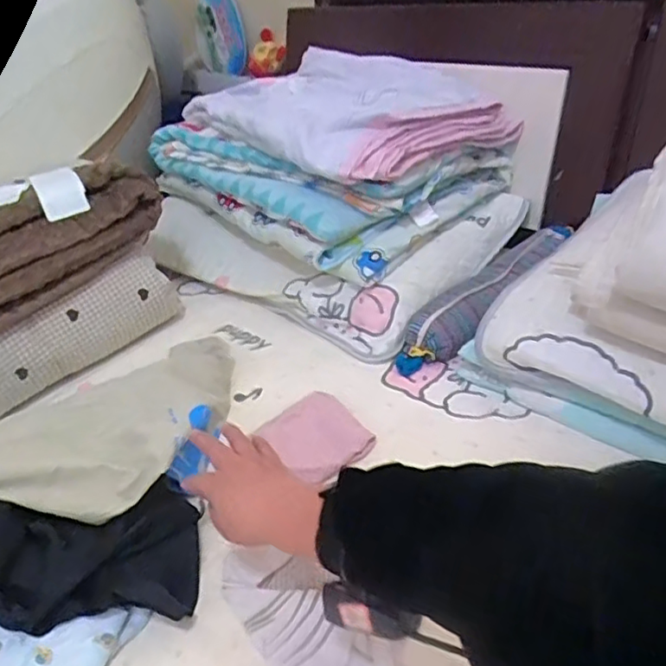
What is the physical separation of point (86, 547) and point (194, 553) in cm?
10.2

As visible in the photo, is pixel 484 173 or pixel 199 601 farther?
pixel 484 173

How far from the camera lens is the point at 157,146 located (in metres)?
1.132

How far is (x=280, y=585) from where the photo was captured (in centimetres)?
57.0

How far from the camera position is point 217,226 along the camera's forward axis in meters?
1.118

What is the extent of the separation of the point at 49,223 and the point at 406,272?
505 mm

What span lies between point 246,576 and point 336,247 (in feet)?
1.522

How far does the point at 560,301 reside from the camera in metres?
0.695

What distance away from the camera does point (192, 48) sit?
157.8 cm

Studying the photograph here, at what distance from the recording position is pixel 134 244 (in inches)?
35.68

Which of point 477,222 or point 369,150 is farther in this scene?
point 477,222

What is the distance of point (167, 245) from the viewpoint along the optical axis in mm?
1129

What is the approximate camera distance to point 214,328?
3.201 feet

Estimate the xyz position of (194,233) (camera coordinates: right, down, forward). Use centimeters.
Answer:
(-25.2, -18.0, 112.4)

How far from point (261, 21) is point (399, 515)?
4.287 feet

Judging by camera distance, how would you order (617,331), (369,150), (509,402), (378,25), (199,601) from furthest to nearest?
1. (378,25)
2. (369,150)
3. (509,402)
4. (617,331)
5. (199,601)

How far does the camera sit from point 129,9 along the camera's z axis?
1.196 meters

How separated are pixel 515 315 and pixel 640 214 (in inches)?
6.73

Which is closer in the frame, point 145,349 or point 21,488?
point 21,488

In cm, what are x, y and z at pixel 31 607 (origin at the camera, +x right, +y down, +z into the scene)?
(-27.6, 25.2, 56.8)

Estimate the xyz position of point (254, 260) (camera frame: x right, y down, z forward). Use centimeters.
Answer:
(-13.0, -12.0, 103.0)

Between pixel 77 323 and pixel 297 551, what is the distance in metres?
0.551

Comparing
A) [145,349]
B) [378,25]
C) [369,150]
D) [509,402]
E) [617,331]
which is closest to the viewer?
[617,331]
